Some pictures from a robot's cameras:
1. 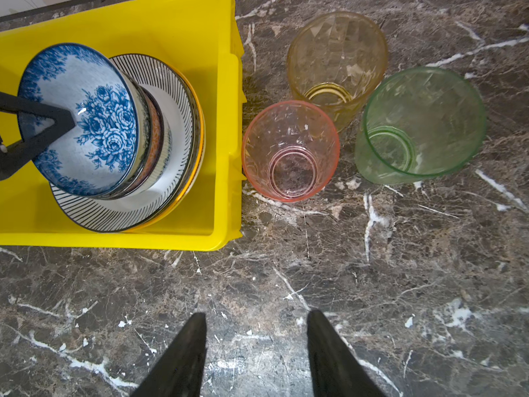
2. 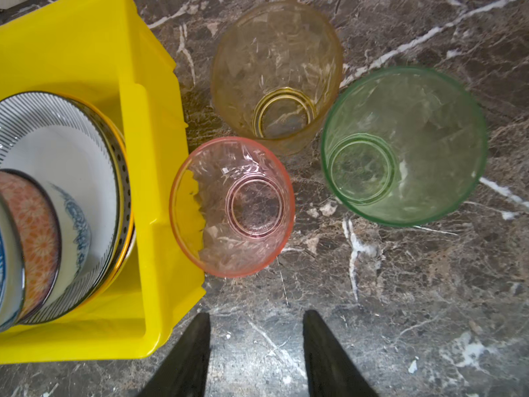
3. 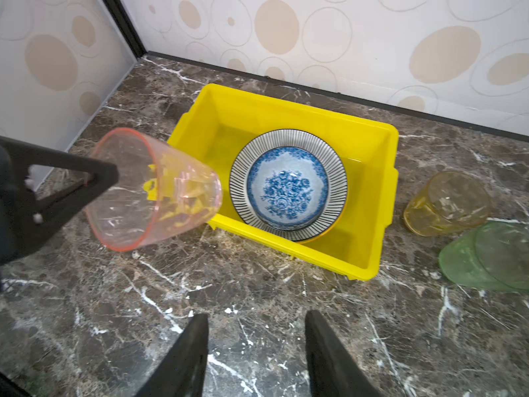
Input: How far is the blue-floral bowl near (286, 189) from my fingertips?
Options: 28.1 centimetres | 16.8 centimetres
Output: 28.1 centimetres
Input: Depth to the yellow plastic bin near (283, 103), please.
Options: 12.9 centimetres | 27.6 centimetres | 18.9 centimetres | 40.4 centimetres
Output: 40.4 centimetres
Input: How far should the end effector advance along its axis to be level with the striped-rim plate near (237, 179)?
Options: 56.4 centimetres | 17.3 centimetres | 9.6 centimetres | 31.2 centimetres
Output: 31.2 centimetres
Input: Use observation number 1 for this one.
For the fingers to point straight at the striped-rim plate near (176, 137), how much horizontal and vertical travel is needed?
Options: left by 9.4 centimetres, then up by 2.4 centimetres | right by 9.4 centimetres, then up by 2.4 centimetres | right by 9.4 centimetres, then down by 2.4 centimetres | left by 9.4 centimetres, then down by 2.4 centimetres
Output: left by 9.4 centimetres, then up by 2.4 centimetres
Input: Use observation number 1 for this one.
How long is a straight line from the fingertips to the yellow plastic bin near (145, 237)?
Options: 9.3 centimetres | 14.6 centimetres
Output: 14.6 centimetres
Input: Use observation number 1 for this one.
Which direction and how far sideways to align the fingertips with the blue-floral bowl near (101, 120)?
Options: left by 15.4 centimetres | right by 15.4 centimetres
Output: left by 15.4 centimetres
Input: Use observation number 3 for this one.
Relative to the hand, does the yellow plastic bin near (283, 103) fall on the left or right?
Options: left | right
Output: right
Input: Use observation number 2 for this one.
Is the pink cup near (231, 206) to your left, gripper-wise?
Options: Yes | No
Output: Yes
